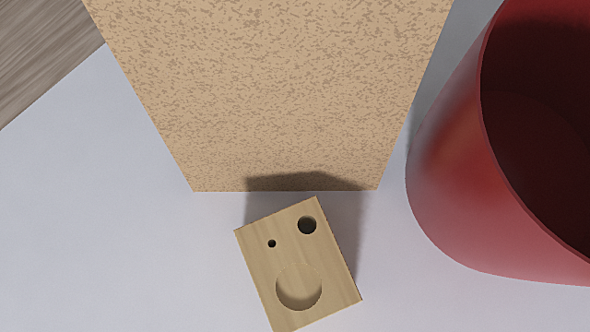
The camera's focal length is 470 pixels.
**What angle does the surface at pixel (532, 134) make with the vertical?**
90 degrees.

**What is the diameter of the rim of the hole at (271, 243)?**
5 mm.

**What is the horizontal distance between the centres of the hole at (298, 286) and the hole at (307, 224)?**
33 mm.

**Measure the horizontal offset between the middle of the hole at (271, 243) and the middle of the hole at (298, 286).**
27 mm.

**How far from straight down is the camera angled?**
13 degrees.

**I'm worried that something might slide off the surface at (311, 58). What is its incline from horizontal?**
79 degrees.

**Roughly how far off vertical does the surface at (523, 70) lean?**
3 degrees.

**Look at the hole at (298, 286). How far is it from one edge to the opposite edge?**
25 mm.

